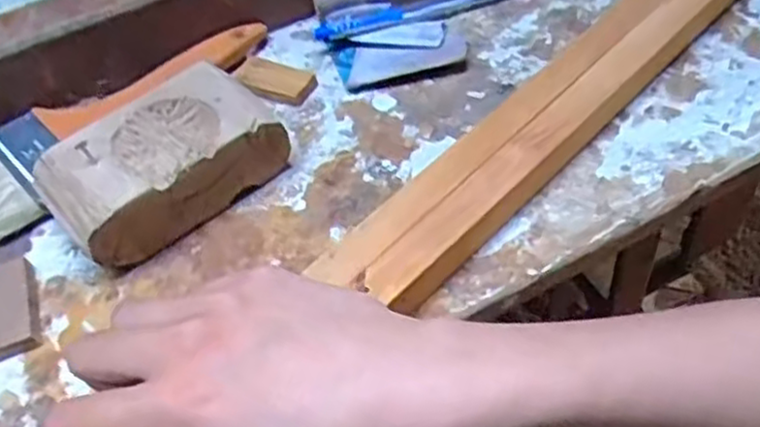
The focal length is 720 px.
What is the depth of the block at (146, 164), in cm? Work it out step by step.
Edges: (62, 228), (264, 100)
True span ≈ 11.2 cm
Span in pixels = √((264 − 62)² + (228 − 100)²) = 239 px
Distance = focal length × true span / span in pixels = 720 × 11.2 / 239 = 33.7 cm
